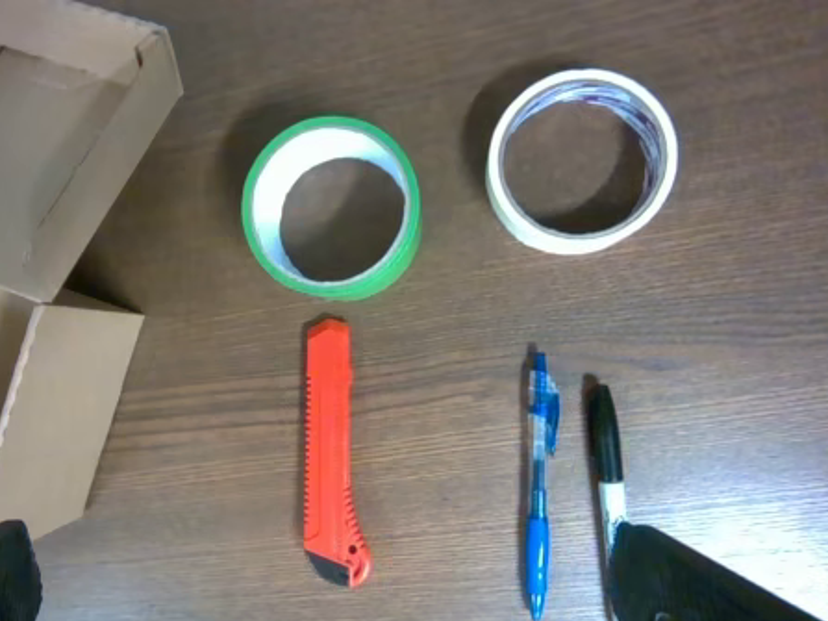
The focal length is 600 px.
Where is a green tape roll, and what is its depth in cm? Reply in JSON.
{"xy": [334, 284], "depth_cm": 29.7}
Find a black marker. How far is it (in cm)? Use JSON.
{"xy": [606, 471], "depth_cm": 31.2}
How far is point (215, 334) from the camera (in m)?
0.362
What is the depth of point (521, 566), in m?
0.330
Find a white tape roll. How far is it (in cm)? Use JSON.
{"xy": [584, 238], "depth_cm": 30.1}
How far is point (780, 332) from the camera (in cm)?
30.8
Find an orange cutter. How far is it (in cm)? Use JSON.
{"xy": [328, 445], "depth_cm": 33.9}
